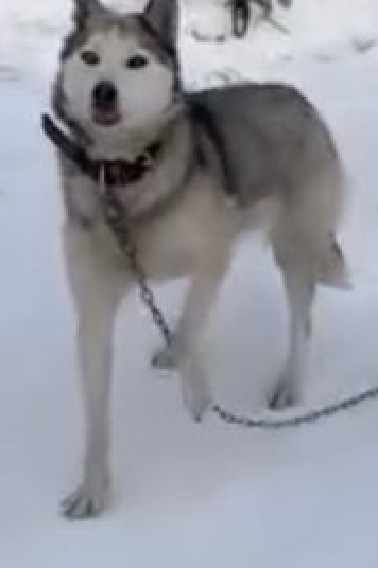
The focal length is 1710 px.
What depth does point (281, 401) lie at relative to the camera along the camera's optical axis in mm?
4529

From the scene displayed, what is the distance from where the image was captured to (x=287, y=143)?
4396 mm

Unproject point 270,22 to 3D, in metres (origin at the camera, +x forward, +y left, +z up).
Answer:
(6.92, -0.33, 1.06)

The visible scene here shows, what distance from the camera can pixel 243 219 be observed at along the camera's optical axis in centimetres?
420

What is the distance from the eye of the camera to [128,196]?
3.88 meters

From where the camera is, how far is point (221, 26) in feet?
22.5

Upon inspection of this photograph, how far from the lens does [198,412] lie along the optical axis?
14.3 feet

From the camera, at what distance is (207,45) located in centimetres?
682

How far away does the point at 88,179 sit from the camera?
12.7 ft

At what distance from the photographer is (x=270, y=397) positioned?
457cm

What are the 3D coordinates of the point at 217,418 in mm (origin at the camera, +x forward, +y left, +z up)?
(4469, -75, -351)
